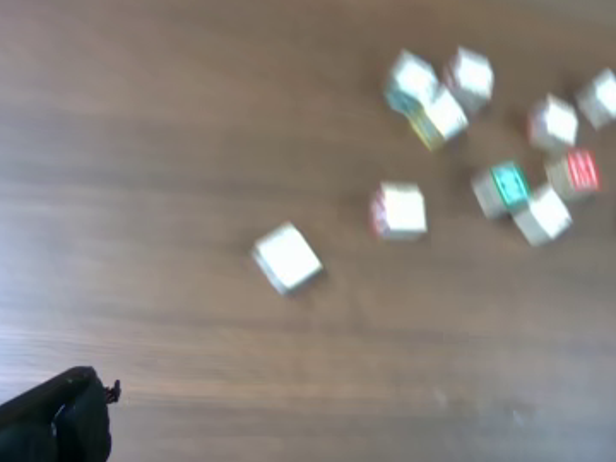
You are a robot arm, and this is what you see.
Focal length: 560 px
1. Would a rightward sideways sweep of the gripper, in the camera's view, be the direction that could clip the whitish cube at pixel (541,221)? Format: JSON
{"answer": "yes"}
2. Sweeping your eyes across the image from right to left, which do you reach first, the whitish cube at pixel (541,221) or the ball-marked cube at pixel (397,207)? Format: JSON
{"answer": "the whitish cube"}
